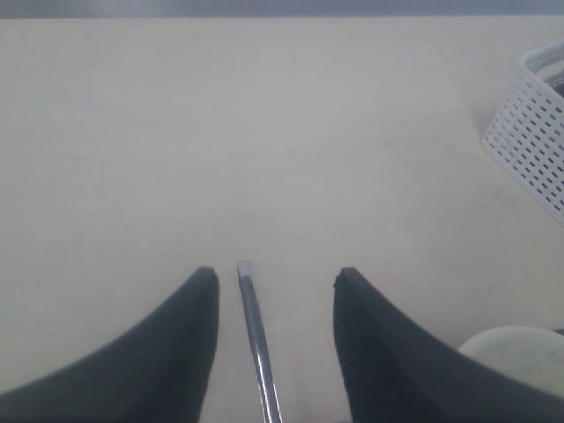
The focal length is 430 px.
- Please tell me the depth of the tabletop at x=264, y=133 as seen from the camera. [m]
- 0.396 metres
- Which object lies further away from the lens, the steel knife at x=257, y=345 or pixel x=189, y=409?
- the steel knife at x=257, y=345
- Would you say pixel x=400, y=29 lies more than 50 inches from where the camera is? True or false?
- false
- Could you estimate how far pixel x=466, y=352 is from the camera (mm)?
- 236 millimetres
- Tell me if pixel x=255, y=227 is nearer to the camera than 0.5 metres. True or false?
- true
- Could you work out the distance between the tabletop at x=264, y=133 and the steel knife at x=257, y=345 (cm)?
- 19.2 centimetres
